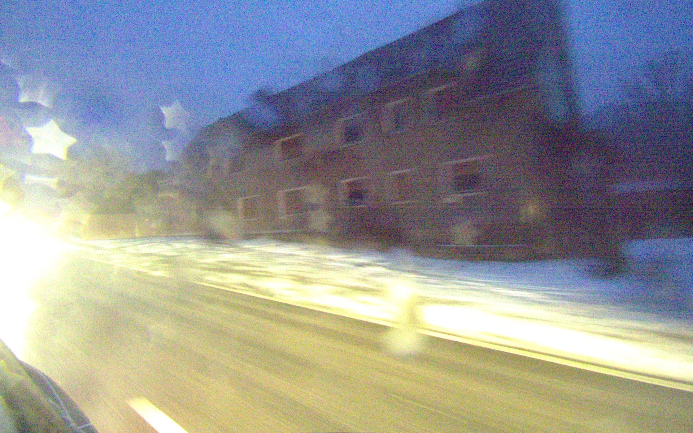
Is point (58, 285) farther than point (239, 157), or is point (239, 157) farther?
point (239, 157)

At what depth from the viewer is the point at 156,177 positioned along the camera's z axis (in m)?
40.0

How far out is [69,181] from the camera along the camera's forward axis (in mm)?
69688

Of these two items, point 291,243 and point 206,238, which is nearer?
point 291,243

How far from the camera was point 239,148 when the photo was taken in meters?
22.9

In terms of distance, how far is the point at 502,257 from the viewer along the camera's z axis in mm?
11135

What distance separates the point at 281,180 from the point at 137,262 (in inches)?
341

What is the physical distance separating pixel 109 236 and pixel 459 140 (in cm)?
2819

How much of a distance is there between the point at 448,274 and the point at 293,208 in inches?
484

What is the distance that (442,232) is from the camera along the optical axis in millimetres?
13909

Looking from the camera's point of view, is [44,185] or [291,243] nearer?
[291,243]

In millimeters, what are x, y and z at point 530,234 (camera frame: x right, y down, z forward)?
(6187, 598, 11756)

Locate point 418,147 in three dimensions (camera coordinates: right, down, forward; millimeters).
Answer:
(3108, -2640, 14495)

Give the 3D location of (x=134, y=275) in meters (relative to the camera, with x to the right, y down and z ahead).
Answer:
(-6.06, 1.70, 10.55)

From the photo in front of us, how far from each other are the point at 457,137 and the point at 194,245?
543 inches

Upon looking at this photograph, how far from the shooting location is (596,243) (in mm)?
14886

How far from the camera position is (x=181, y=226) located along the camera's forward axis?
28489 mm

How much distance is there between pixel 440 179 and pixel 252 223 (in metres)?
12.5

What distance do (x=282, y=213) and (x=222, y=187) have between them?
6365 mm

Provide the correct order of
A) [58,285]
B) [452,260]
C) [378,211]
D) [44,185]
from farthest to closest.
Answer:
[44,185] → [378,211] → [452,260] → [58,285]

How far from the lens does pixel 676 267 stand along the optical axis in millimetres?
12647

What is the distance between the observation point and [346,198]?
681 inches

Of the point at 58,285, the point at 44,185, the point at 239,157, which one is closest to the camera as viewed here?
the point at 58,285
